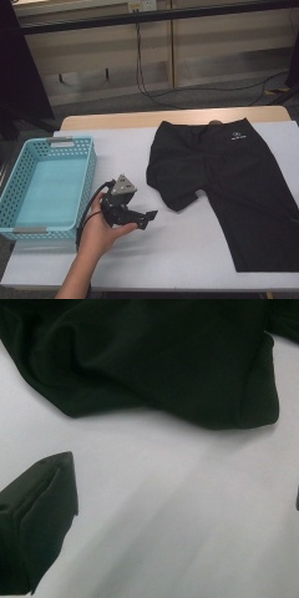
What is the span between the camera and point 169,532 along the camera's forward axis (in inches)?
5.31

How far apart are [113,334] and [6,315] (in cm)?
9.1

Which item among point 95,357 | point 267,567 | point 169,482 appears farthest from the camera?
point 95,357

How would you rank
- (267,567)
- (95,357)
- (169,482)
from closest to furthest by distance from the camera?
(267,567), (169,482), (95,357)

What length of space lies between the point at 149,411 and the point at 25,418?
7.6 cm

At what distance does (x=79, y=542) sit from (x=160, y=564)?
40 mm

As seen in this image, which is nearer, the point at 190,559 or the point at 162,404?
the point at 190,559

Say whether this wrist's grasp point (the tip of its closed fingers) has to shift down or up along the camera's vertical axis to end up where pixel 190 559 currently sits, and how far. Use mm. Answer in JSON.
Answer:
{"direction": "down", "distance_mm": 46}

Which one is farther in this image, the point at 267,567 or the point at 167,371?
the point at 167,371

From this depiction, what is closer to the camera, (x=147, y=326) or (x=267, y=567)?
(x=267, y=567)

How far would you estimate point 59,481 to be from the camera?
0.081 m

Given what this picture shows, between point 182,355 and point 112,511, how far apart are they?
9.7 cm

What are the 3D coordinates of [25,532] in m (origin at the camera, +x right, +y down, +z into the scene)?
(-0.029, 0.020, 0.065)

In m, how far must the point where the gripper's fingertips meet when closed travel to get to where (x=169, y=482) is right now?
0.037

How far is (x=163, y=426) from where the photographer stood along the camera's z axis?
0.549 ft

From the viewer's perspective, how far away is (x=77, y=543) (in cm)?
13.2

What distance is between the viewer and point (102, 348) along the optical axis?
0.172 metres

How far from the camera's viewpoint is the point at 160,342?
159 mm

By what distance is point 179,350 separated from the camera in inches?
6.25

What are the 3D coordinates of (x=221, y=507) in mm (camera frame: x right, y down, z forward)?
(38, 31, 141)

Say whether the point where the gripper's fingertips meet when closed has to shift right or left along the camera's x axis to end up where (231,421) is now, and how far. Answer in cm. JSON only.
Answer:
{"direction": "right", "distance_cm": 3.3}

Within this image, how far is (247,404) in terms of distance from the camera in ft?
0.517

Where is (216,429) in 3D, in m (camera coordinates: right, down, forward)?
(0.041, -0.012, 0.164)

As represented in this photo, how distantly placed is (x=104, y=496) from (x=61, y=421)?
57 millimetres

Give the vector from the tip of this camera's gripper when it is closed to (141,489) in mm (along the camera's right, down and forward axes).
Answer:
(-18, 14, 33)

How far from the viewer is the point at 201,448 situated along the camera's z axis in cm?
15.9

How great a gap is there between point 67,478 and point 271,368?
0.153 metres
